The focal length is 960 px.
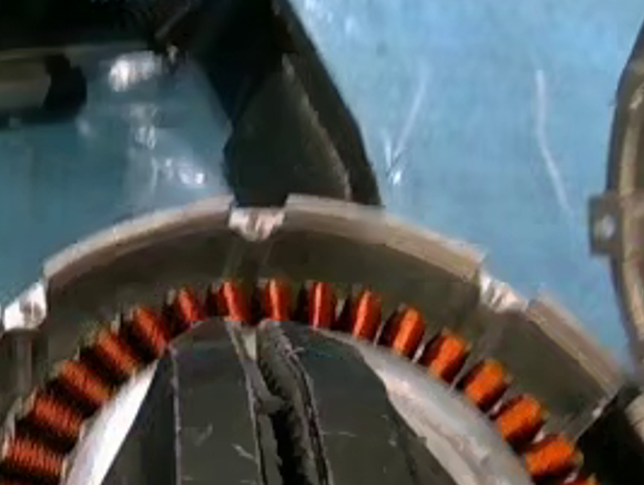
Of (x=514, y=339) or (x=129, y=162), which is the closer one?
(x=514, y=339)

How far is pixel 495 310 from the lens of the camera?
14.6 cm

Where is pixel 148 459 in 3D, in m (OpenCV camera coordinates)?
(-0.013, 0.017, 0.071)

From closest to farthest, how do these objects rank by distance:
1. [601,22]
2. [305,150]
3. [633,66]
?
[633,66], [305,150], [601,22]

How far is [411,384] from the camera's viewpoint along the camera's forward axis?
0.444 ft

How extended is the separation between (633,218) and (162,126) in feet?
0.348

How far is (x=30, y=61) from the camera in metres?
0.177

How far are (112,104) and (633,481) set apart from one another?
0.414 feet

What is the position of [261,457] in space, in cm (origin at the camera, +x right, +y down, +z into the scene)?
(-0.5, 1.6, 7.1)

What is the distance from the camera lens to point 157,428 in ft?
0.241

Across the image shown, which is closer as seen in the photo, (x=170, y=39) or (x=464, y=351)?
(x=464, y=351)

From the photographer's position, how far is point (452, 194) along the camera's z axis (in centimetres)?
21.5

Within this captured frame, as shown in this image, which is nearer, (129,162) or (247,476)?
(247,476)

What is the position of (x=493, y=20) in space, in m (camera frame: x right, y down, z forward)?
(0.043, -0.058, 0.260)

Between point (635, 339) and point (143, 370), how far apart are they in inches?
2.54

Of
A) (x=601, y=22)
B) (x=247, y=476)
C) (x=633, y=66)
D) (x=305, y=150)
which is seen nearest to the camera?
(x=247, y=476)

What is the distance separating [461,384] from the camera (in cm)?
13.8

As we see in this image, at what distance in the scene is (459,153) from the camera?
224mm

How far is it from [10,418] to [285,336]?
5.2 centimetres

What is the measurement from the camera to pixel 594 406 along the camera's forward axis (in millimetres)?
141

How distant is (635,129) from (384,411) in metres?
0.065

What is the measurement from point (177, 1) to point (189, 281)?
0.079 m

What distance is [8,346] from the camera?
0.409 ft
